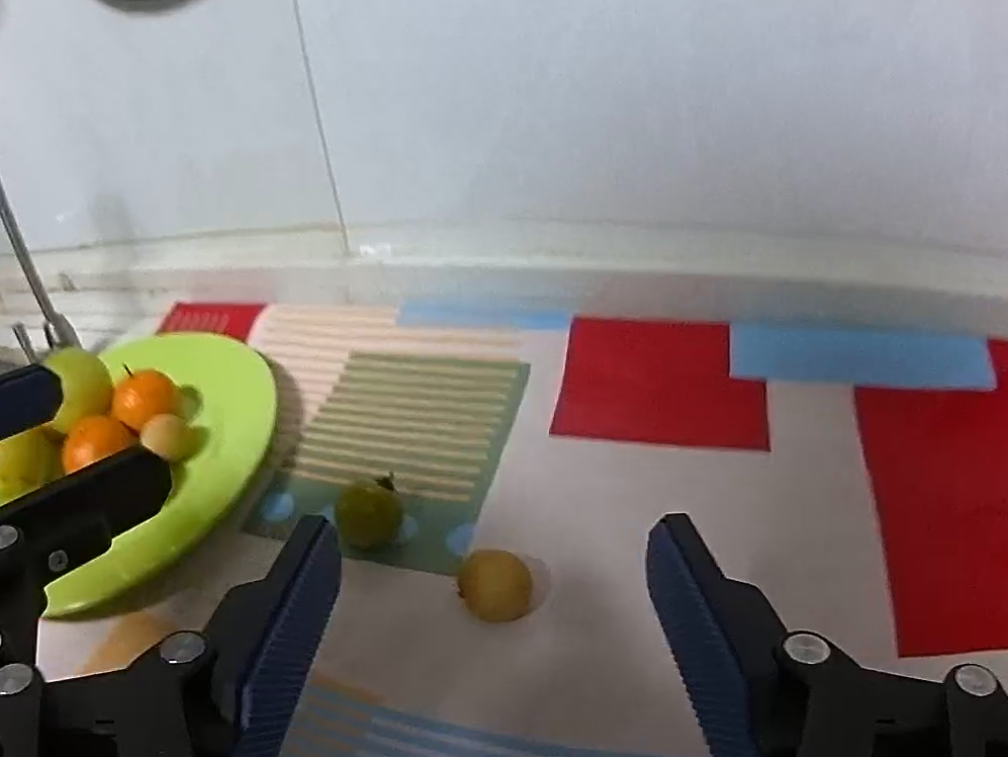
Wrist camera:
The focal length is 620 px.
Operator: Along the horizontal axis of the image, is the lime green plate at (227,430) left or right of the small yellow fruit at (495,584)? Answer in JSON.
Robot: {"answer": "left"}
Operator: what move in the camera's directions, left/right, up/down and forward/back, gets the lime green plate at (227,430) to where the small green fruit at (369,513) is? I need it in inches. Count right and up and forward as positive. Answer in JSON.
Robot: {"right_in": 3.5, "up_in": -0.9, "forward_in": -2.5}
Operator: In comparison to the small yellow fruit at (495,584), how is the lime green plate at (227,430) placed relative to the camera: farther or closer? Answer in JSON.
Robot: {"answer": "farther"}
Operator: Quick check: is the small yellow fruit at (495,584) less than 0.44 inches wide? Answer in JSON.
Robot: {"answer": false}
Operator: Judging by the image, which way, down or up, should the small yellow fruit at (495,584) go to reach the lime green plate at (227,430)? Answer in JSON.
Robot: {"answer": "up"}
